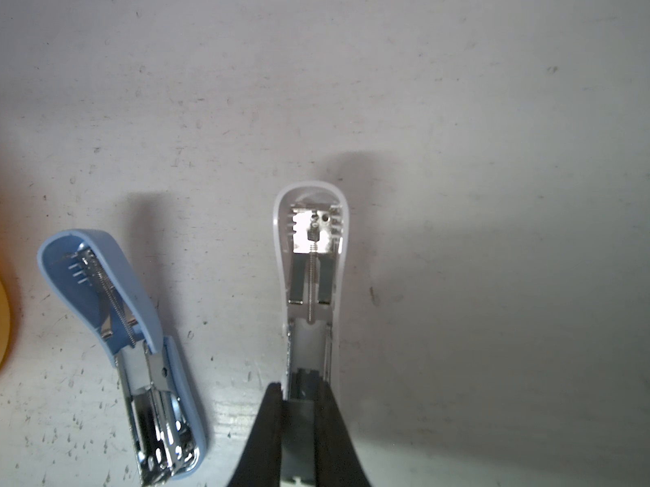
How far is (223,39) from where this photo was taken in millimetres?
144

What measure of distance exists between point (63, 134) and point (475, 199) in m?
0.223

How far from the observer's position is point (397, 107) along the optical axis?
0.134m

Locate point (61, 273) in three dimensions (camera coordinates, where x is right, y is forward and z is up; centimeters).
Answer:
(-11.2, 10.5, -1.2)

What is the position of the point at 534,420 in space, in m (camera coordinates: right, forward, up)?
(0.082, 0.119, -0.066)

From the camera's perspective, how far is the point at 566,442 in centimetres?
11.8

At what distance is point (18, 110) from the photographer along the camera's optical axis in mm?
149

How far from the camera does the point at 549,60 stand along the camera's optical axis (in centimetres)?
13.1

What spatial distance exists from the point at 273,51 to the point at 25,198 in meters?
0.163

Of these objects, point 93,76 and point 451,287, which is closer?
point 451,287

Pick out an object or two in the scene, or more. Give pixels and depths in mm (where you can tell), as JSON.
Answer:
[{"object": "grey metal staple strip", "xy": [298, 438], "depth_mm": 87}, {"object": "open white plastic stapler", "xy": [311, 253]}]

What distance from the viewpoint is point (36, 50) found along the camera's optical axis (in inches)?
5.99

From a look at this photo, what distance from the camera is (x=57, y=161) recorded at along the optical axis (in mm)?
144

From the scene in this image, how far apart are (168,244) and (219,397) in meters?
0.075

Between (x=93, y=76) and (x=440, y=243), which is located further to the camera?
(x=93, y=76)

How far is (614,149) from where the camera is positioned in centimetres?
12.6

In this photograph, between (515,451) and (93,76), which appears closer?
(515,451)

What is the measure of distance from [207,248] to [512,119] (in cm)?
15.2
